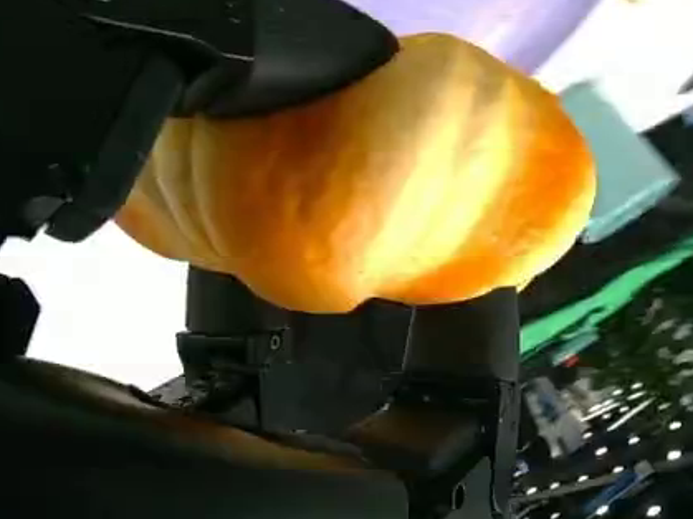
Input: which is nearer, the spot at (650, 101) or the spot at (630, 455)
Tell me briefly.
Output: That would be the spot at (650, 101).
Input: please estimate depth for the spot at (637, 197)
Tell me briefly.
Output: Estimated at 42.8 cm.
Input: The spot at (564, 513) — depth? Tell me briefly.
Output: Depth: 463.1 cm.
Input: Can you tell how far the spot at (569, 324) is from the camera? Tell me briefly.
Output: 99.5 cm, roughly.
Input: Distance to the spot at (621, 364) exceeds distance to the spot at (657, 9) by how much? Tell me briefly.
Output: The spot at (621, 364) sits 357.2 cm further back.
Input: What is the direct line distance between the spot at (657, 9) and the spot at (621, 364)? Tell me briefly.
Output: It comes to 399.1 cm.
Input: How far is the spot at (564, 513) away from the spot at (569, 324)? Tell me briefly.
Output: It's about 427.1 cm.
